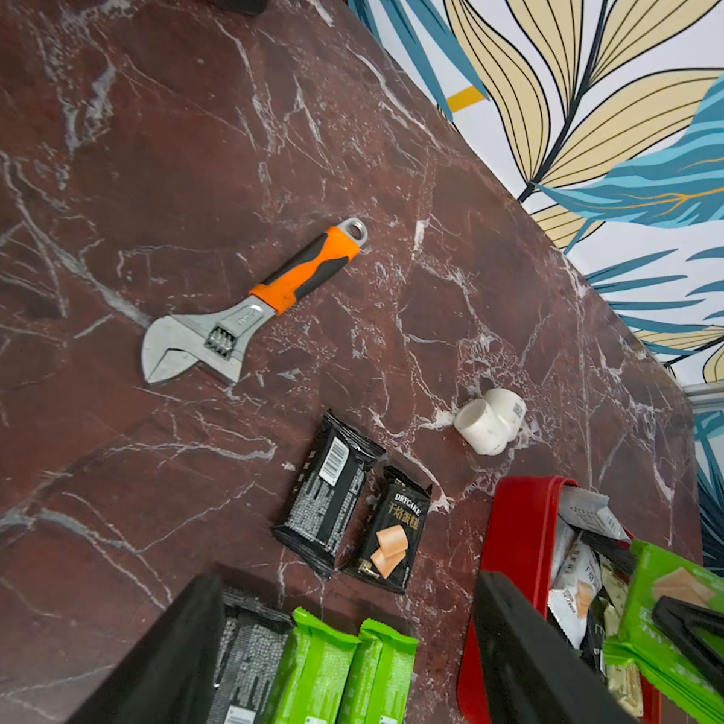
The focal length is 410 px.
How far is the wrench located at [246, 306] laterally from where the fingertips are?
From here, 6.4 centimetres to the left.
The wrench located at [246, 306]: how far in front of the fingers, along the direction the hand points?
18.5 centimetres from the fingertips.
